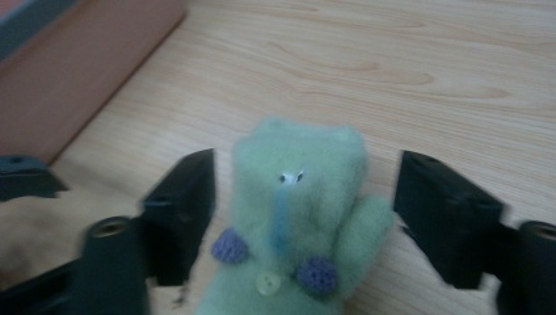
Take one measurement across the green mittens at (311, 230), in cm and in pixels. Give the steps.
Physical span: about 7.3 cm
Opposite edges: (229, 211), (380, 246)
Span in the image = sqrt((380 - 229)^2 + (246 - 211)^2) = 155 px
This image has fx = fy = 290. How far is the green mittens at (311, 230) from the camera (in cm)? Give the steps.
Depth = focal length * physical span / span in the image = 290 * 7.3 / 155 = 13.7 cm
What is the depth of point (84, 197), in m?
0.20
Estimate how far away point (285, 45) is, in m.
0.26
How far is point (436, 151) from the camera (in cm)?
18.5
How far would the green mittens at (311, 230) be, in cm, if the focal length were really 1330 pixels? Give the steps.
Depth = focal length * physical span / span in the image = 1330 * 7.3 / 155 = 62.6 cm
